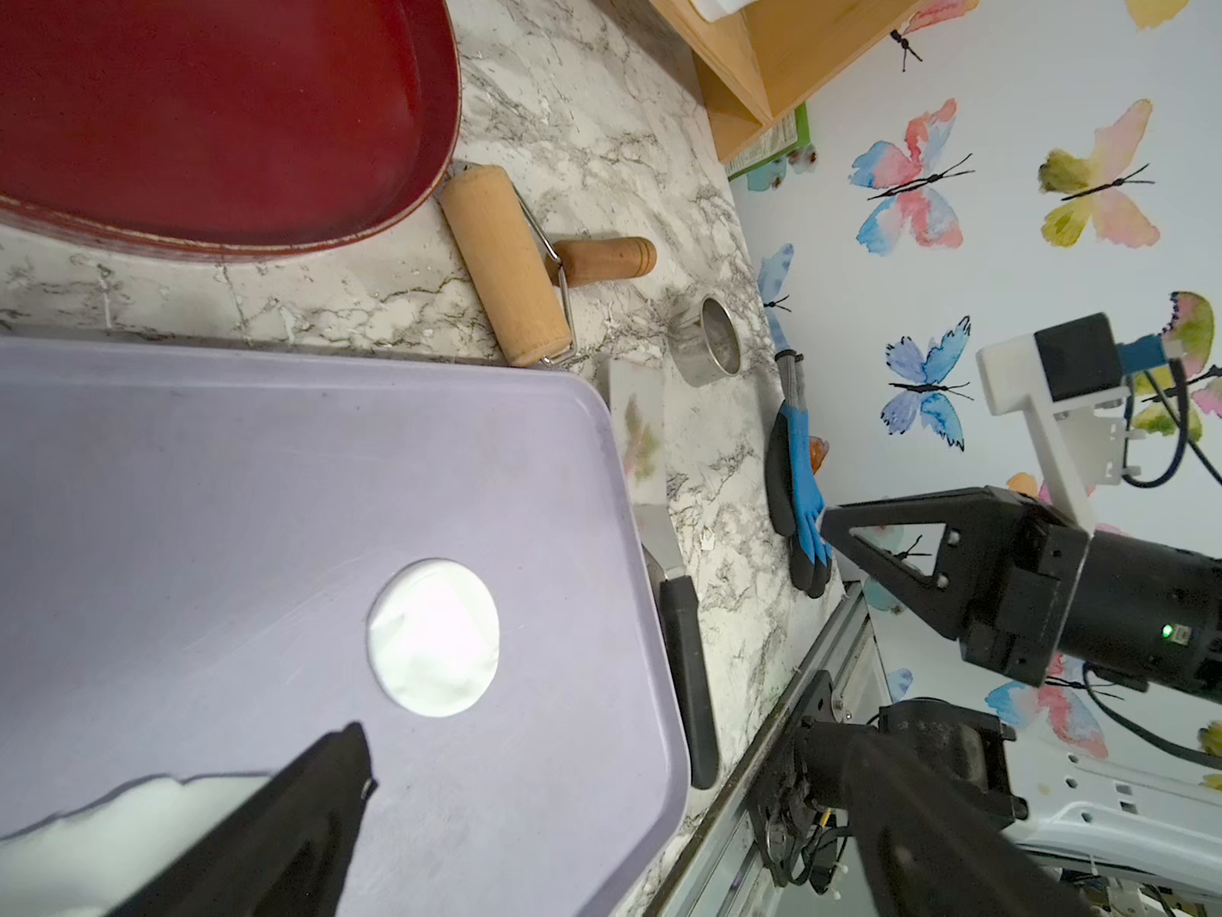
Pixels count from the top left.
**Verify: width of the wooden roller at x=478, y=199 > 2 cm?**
yes

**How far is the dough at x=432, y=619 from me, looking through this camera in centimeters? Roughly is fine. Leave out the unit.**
23

